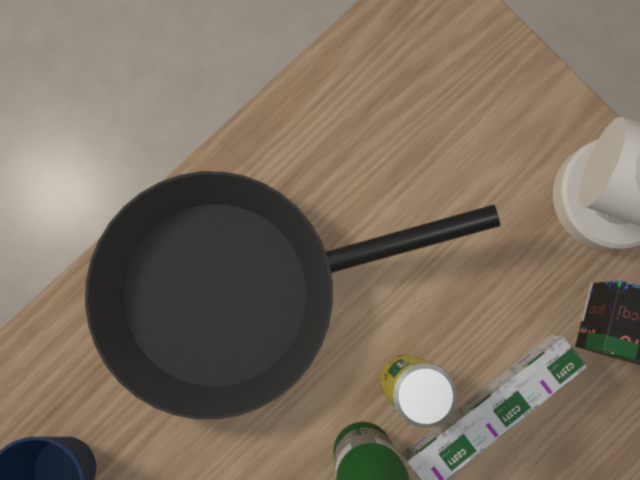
Q1. How much distance lies between the pan at (x=224, y=291) and the box at (x=494, y=409), point to point?
A1. 29.0 cm

Q2. Kindly provide the distance between the spot at (x=106, y=42) and the can at (x=418, y=390).
A2. 114.1 cm

Q3. Estimate how far the spot at (x=142, y=366) lies from the spot at (x=390, y=392) in the physical scene.
A3. 25.5 cm

